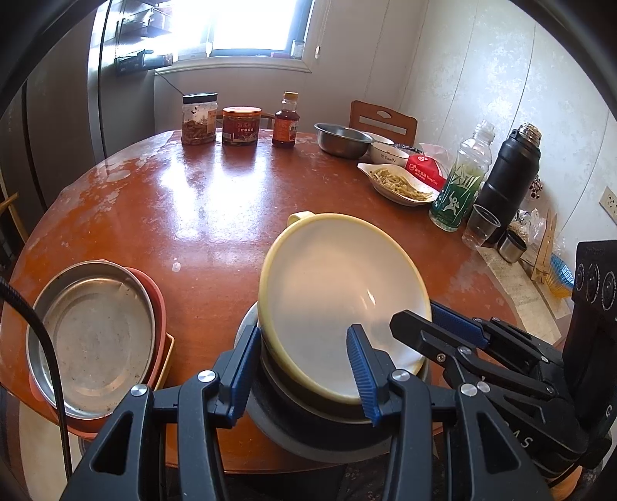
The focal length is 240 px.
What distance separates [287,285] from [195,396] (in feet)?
0.29

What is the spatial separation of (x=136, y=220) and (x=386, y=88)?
1583 millimetres

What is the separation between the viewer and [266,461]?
0.416ft

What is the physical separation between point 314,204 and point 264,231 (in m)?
0.11

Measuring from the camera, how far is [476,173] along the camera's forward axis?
1.017ft

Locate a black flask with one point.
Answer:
(505, 185)

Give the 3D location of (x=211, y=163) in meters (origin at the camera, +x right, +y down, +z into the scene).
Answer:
(-0.200, -0.224, 0.435)

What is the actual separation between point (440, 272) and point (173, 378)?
1.163ft

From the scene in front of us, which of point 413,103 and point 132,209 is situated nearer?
point 132,209

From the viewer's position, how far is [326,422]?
0.11m

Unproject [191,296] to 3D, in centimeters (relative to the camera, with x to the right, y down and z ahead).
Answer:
(-11.3, 2.7, 21.3)

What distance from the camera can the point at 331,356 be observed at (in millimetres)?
136

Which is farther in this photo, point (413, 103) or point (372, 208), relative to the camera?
point (413, 103)

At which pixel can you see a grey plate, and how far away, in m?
(270, 428), 0.112 m

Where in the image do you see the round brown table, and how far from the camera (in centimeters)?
[193,216], 30.1 centimeters

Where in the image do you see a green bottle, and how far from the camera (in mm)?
(461, 181), 336 mm

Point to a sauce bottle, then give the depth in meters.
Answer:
(286,120), 0.498 meters

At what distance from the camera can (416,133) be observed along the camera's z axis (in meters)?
1.14

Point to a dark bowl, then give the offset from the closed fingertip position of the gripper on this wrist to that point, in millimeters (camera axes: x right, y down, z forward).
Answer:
(309, 401), offset (2, 33, -23)

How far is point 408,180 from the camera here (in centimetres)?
50.3

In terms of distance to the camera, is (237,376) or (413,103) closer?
(237,376)

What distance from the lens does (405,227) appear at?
14.93 inches

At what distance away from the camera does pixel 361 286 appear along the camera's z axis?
0.550 ft
